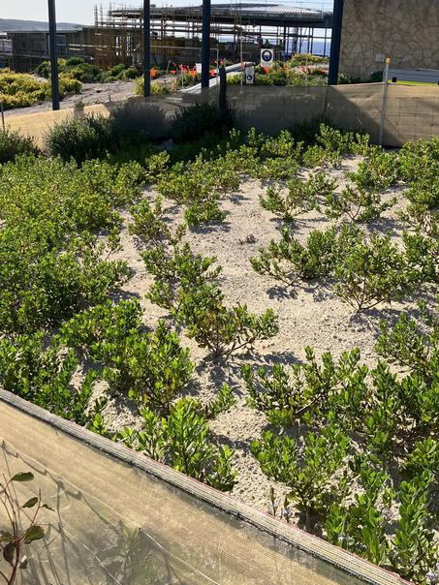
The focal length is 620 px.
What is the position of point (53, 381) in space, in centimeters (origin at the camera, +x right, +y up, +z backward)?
(-109, -58, -419)

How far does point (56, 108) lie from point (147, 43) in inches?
300

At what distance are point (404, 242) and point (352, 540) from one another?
380 centimetres

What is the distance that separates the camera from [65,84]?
3523cm

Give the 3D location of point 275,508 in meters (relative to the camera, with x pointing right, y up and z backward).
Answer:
(0.32, -1.20, -3.48)

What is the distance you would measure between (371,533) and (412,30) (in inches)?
1035

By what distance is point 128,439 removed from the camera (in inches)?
136

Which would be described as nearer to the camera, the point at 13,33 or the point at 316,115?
the point at 316,115

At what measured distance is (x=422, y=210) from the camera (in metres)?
7.28

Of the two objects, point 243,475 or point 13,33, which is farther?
point 13,33

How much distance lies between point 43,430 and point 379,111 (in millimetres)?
11254

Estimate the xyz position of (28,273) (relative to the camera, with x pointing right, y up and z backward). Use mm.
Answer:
(-1870, 191, -6187)

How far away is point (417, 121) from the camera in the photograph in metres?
11.7

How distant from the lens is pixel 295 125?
43.5ft

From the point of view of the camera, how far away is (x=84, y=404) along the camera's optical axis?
3868 mm

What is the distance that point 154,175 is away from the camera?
1080 centimetres

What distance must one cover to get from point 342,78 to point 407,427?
24.2 m

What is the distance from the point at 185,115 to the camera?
14424 mm

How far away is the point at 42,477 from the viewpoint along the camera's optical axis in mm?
2366

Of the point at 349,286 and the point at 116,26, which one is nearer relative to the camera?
the point at 349,286

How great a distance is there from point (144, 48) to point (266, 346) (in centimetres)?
2133

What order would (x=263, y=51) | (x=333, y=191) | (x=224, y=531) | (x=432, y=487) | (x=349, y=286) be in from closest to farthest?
(x=224, y=531), (x=432, y=487), (x=349, y=286), (x=333, y=191), (x=263, y=51)

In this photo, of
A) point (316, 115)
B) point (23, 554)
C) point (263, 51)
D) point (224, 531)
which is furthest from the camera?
point (263, 51)
